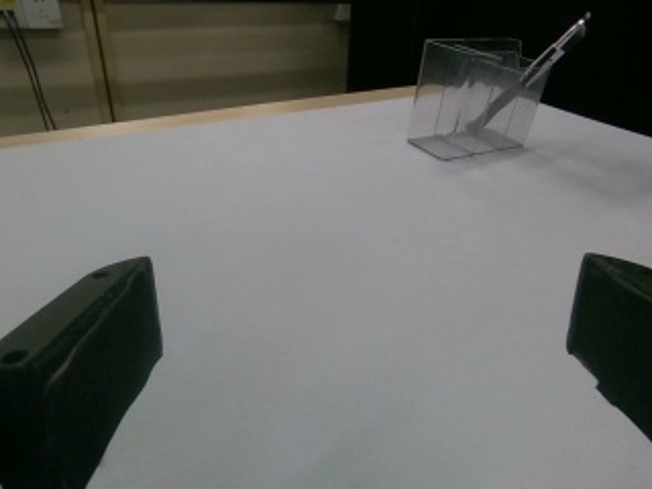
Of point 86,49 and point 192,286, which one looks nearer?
point 192,286

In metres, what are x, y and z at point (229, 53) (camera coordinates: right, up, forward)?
(-0.340, 0.670, 1.549)

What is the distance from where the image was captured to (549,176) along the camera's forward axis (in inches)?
16.78

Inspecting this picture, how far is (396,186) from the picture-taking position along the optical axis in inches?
14.84

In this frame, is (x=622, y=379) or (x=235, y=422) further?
(x=235, y=422)

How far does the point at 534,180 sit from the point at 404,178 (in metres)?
0.127

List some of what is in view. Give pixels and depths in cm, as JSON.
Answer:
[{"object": "organizer", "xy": [473, 96], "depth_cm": 40.4}]

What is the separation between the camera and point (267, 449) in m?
0.175

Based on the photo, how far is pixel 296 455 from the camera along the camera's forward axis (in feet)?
0.570

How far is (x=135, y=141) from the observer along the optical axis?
40.2 cm

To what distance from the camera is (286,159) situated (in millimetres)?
398

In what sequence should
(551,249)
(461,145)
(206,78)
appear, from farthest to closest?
(206,78)
(461,145)
(551,249)

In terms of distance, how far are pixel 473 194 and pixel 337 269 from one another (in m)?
0.168

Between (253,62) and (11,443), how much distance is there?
1.723m

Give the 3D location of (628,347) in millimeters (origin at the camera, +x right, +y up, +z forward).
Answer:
(53, -18, 77)

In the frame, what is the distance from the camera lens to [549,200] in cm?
38.2

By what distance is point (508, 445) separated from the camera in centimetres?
18.7

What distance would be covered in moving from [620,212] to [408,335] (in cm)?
26.1
